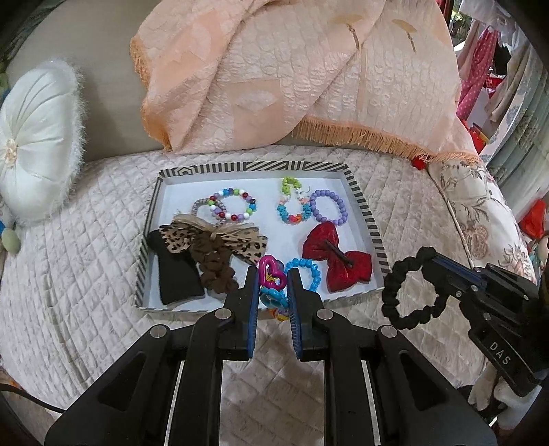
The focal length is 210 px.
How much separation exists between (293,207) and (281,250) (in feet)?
0.258

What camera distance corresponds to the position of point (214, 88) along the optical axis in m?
0.319

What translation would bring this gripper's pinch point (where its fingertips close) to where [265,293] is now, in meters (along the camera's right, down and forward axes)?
(-0.003, 0.004, -0.013)

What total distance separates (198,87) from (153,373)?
1.260ft

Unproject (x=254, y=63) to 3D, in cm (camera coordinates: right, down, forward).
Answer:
(-2.9, -27.9, 28.8)

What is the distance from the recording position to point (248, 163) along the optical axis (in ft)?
1.093

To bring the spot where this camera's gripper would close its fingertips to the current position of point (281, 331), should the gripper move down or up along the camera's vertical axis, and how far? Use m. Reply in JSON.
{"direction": "down", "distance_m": 0.095}

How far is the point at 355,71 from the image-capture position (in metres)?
0.291

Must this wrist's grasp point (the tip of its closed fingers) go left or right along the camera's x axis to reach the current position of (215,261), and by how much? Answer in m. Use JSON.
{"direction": "left", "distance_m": 0.066}

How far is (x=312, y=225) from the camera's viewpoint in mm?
319

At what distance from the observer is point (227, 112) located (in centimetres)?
35.0

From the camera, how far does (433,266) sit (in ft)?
0.406

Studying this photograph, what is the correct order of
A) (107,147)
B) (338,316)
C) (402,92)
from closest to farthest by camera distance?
(338,316), (402,92), (107,147)

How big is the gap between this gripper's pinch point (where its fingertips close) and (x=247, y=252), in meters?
0.155

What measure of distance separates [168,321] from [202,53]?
1.334 ft

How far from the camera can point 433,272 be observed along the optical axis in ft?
0.404

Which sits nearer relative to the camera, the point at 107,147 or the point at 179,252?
the point at 179,252

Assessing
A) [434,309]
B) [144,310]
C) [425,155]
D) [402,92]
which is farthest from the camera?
[425,155]

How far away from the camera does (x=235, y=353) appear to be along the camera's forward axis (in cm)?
6.6

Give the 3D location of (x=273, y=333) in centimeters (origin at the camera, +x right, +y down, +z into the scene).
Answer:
(0.3, 13.1, 23.2)

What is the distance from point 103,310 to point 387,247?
0.454 metres

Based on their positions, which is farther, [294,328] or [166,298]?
[166,298]

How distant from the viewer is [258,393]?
18.7 centimetres

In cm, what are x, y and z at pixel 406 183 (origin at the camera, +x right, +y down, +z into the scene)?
(30.7, -9.5, 40.8)

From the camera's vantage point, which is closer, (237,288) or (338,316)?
(338,316)

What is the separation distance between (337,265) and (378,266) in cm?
6.5

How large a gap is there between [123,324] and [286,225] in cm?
27.9
